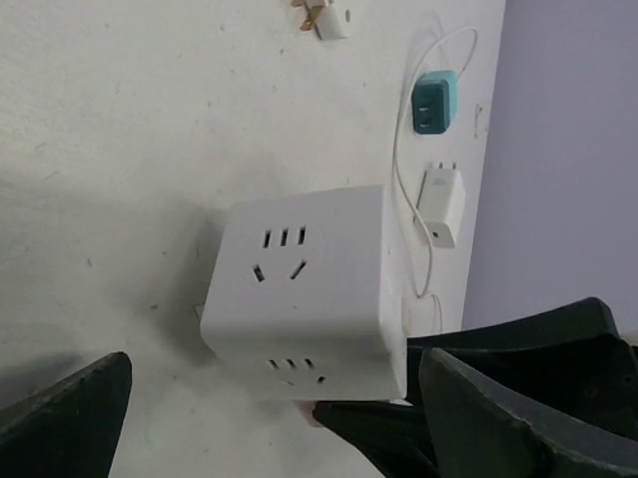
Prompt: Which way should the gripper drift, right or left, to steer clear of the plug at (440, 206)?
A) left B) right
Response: A

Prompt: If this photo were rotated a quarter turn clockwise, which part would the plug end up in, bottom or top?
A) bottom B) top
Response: A

